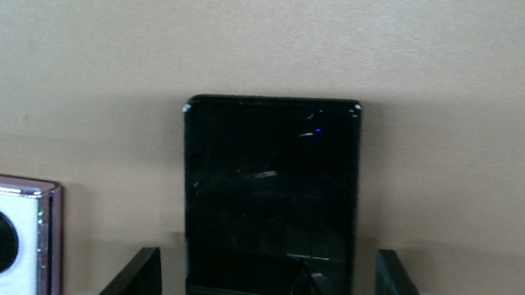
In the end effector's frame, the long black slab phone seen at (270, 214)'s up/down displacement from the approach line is twenty-six millimetres up.
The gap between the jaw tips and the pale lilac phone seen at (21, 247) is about one hundred six millimetres.
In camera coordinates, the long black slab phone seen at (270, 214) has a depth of one hundred forty-six millimetres.
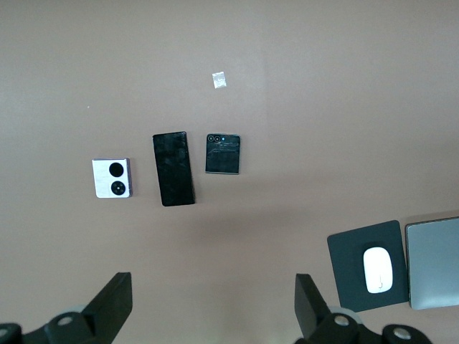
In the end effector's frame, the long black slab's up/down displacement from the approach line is thirty-eight millimetres up.
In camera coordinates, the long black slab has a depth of five hundred ninety-three millimetres.
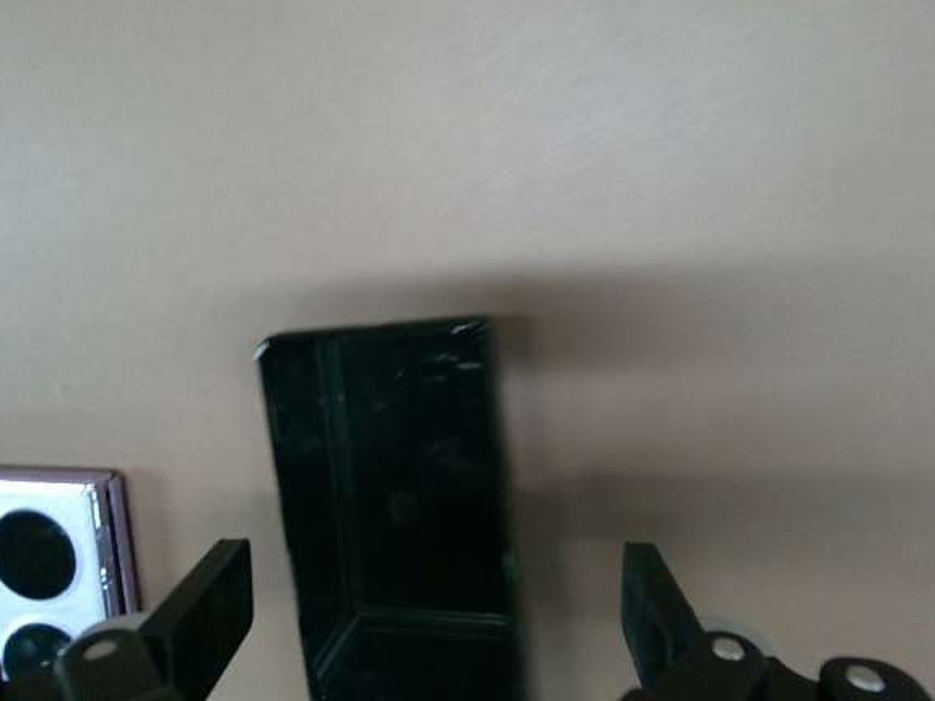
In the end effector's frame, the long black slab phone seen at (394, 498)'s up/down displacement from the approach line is eight millimetres up.
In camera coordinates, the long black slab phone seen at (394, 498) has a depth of one hundred eighty-four millimetres.
